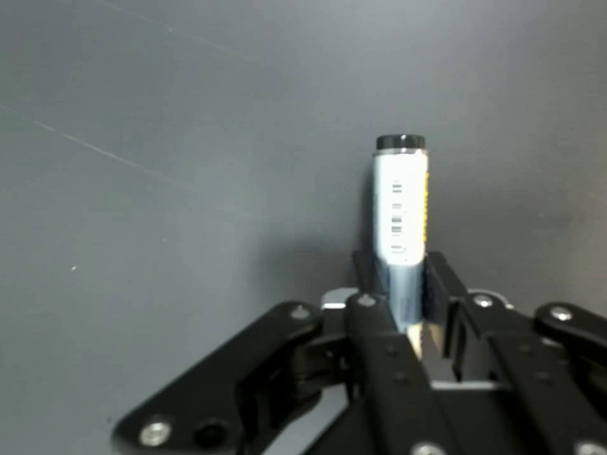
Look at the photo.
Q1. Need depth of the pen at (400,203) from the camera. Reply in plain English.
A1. Along the camera's viewing axis, the pen at (400,203) is 6.2 in out.

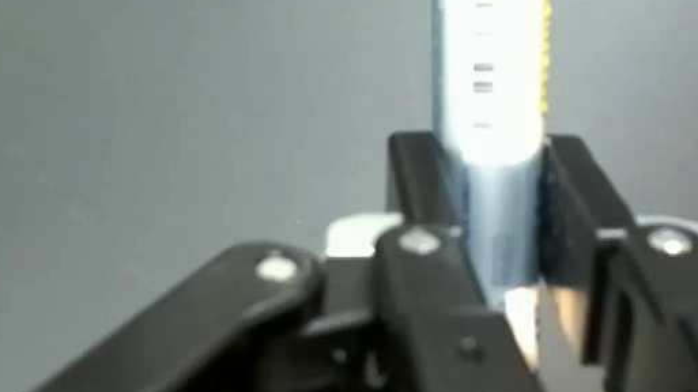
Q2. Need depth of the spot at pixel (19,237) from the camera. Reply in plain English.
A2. Along the camera's viewing axis, the spot at pixel (19,237) is 13.3 in out.

